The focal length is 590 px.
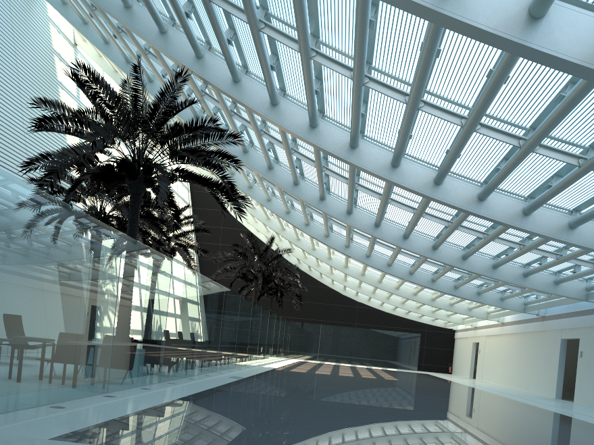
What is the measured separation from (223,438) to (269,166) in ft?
43.5

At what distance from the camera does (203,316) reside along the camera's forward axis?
1565cm

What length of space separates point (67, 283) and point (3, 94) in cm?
1456

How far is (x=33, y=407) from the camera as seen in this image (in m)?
7.08

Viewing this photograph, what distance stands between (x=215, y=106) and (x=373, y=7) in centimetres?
1035

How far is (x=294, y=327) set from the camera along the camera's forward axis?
41403mm

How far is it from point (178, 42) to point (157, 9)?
88cm

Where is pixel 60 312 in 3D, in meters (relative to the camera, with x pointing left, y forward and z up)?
(3.14, 7.78, -1.19)

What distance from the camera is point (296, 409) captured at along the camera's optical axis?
9.98 m

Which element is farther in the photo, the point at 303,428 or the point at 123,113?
the point at 123,113

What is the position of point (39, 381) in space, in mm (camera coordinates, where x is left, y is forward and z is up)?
(3253, 7238, -1986)

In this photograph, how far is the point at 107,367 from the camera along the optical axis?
9327 mm

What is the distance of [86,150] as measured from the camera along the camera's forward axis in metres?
12.6

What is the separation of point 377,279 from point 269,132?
15159 millimetres

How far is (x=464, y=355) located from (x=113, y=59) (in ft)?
91.6

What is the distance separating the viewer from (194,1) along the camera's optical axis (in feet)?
39.2

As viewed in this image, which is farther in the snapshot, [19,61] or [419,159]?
[19,61]

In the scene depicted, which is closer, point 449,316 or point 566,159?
point 566,159

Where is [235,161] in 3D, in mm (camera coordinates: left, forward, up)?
(1415, 14168, 1375)

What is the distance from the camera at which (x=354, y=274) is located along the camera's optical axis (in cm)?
3052

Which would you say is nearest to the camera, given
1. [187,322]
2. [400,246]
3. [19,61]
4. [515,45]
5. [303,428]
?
[515,45]

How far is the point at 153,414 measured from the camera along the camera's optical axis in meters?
7.72

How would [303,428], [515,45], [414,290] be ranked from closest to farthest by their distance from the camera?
[515,45], [303,428], [414,290]
